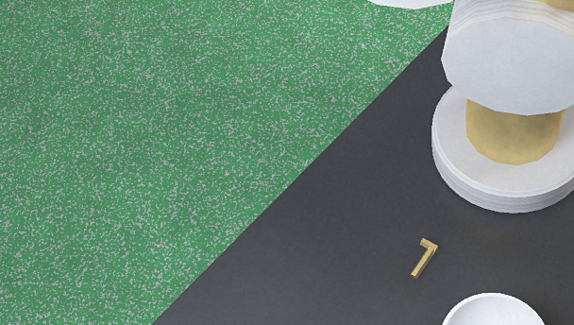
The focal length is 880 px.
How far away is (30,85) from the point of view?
6.106 feet

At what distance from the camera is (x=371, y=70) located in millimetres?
1759

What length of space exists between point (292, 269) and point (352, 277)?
0.05 m

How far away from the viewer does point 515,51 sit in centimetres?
58.4

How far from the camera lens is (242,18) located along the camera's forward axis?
1.88 meters

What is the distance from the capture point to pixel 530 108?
0.63 m

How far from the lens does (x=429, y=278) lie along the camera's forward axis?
0.73 meters

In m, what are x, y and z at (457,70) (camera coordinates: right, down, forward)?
(0.121, -0.065, 0.618)

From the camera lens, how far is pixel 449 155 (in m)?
0.75

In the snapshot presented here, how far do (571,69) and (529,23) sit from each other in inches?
2.05

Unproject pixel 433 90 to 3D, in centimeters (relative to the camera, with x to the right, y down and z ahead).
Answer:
(13.9, -6.8, 82.7)

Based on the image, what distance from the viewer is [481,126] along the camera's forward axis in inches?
27.95

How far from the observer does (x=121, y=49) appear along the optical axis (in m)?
1.88

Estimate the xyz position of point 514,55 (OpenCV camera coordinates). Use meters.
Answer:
(0.154, -0.072, 0.588)
